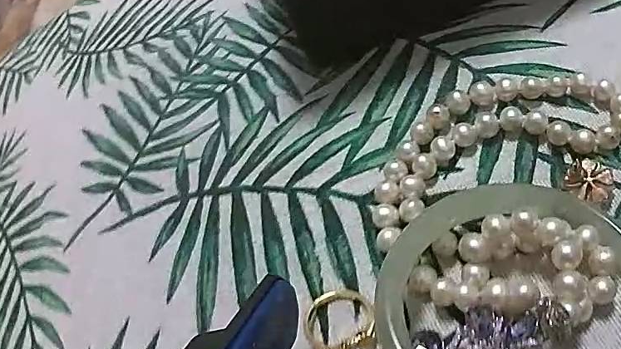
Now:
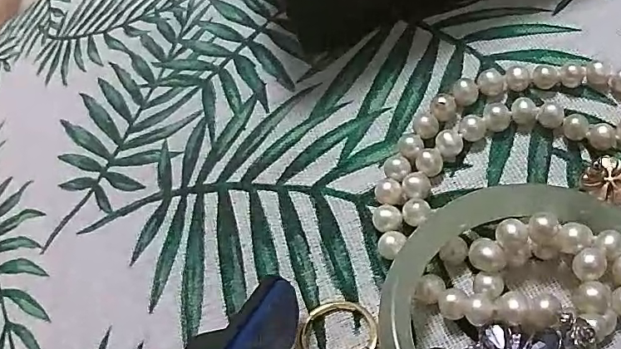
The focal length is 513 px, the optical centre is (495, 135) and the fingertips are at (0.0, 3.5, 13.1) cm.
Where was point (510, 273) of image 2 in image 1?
[496, 265]
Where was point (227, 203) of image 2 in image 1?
[240, 204]
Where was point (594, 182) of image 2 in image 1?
[575, 182]
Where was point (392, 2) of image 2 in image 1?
[393, 21]
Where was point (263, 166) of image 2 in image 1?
[273, 170]
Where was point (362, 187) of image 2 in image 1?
[364, 188]
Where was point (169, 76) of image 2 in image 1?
[186, 89]
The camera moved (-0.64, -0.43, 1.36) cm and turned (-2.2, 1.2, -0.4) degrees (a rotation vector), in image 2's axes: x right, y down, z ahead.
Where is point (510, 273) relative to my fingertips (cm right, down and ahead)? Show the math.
Match in image 1: (496, 265)
Lens distortion: small
With the camera's turn undone = (496, 265) rotated by (2.2, -1.2, 0.4) degrees = (484, 244)
Parallax in y = 244 - 273 = -29 px
Pixels from centre = 244 - 135 = 109 px
Depth = (focal length * move down - pixels from centre * move ahead) / parallax = (513 * (-0.43) - 109 * 1.36) / (-29) = (-220.59 - 148.24) / (-29) = -368.83 / (-29) = 12.7 cm
Right of the camera = (x - centre x) * depth / focal length = (510 - 495) * 12.7 / 513 = 0.4 cm
Down from the camera = (y - centre y) * depth / focal length = (273 - 135) * 12.7 / 513 = 3.4 cm
Offset = (right, down, depth) - fingertips = (0.4, 3.4, 12.7) - (0.0, 3.5, 13.1) = (0.4, -0.1, -0.4) cm
Is that point where the fingertips would close? yes
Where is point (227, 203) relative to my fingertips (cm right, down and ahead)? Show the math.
Match in image 1: (240, 204)
Lens distortion: noticeable, but triangulation still works here
With the camera's turn undone = (240, 204) rotated by (2.2, -1.2, 0.4) degrees = (227, 183)
Parallax in y = 183 - 203 = -20 px
Pixels from centre = 183 - 135 = 48 px
Depth = (focal length * move down - pixels from centre * move ahead) / parallax = (513 * (-0.43) - 48 * 1.36) / (-20) = (-220.59 - 65.28) / (-20) = -285.87 / (-20) = 14.3 cm
Right of the camera ~ -8.4 cm
Down from the camera ~ 2.1 cm
Offset = (right, down, depth) - fingertips = (-8.4, 2.1, 14.3) - (0.0, 3.5, 13.1) = (-8.4, -1.4, 1.2) cm
Is that point where the fingertips would close? no
